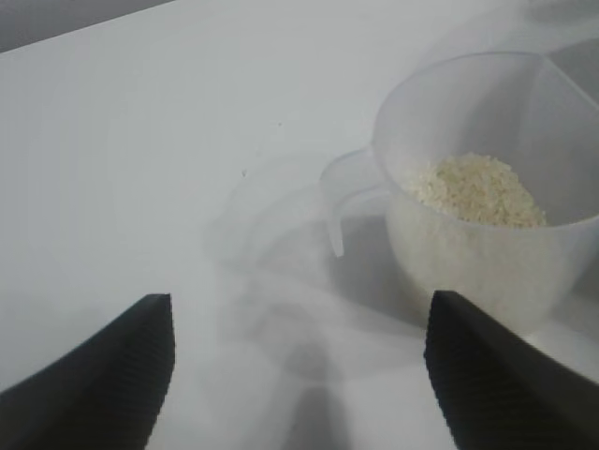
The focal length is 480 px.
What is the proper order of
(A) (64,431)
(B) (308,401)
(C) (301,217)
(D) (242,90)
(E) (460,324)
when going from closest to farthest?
(A) (64,431) → (E) (460,324) → (B) (308,401) → (C) (301,217) → (D) (242,90)

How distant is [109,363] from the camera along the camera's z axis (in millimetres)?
88

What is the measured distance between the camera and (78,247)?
249 millimetres

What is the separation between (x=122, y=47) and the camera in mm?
370

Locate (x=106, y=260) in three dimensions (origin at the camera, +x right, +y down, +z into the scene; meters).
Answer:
(-0.099, 0.022, 0.240)

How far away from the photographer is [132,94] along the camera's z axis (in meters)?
0.329

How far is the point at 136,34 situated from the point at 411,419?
342mm

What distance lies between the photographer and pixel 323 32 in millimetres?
338

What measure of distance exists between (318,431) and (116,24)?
358 millimetres

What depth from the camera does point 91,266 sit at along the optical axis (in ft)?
0.784

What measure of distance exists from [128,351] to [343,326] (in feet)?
0.366

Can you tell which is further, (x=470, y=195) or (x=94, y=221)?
(x=94, y=221)

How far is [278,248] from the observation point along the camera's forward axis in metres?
0.225

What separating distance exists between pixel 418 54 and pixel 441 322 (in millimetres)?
226

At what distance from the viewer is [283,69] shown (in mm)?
319

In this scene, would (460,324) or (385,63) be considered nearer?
(460,324)

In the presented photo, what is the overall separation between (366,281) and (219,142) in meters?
0.131

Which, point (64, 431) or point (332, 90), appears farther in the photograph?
point (332, 90)

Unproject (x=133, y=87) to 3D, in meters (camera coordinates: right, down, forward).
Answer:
(-0.119, -0.088, 0.334)

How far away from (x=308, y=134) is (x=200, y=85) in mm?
95

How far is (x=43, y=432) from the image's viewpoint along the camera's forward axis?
66mm

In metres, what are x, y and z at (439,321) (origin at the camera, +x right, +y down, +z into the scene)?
(0.031, 0.025, 0.115)

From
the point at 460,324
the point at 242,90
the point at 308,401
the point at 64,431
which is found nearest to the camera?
the point at 64,431
